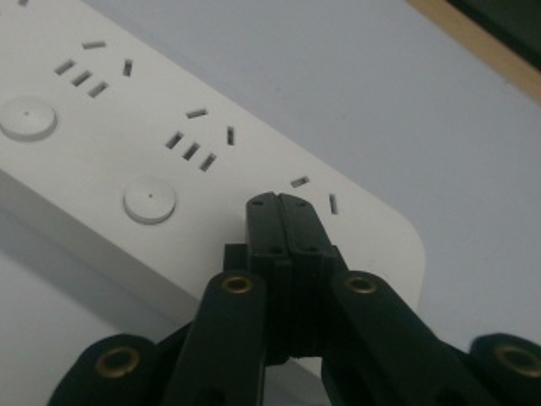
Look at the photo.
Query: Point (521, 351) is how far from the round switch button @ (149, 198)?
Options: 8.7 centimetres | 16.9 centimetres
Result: 8.7 centimetres
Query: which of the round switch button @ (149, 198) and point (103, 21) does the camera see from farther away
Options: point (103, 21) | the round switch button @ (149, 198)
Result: point (103, 21)
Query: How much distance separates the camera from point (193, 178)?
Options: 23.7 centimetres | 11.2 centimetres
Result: 11.2 centimetres
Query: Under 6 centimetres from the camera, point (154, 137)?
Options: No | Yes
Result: No
